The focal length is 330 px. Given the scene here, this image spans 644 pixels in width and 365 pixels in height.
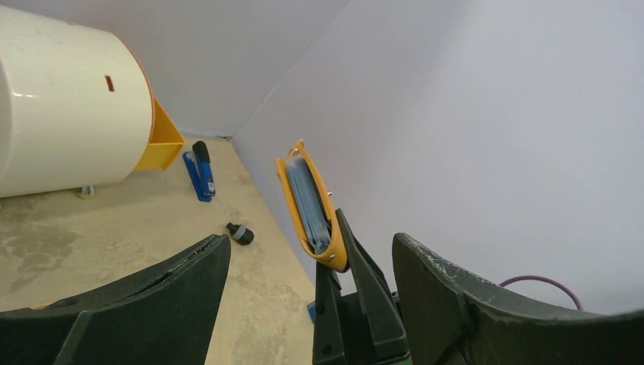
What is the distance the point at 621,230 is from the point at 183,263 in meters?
0.765

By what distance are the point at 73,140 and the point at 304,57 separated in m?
0.653

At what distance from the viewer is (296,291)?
2.650ft

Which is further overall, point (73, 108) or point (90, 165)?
point (90, 165)

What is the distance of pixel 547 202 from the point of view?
643 mm

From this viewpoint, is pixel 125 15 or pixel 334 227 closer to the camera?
pixel 334 227

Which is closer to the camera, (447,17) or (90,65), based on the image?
(90,65)

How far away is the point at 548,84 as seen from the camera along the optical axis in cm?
64.4

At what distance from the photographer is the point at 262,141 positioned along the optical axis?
988 mm

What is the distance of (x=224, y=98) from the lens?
0.885 metres

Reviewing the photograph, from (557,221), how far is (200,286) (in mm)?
722

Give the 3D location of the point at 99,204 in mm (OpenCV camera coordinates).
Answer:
(-406, 34, 578)

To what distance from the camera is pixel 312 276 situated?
34.74 inches

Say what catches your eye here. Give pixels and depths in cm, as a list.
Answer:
- card holder (328,228): 19.4 cm

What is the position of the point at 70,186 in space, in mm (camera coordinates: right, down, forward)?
(-384, 1, 482)

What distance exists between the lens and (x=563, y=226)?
24.78 inches

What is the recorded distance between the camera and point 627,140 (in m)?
0.590

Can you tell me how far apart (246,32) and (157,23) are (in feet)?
0.646
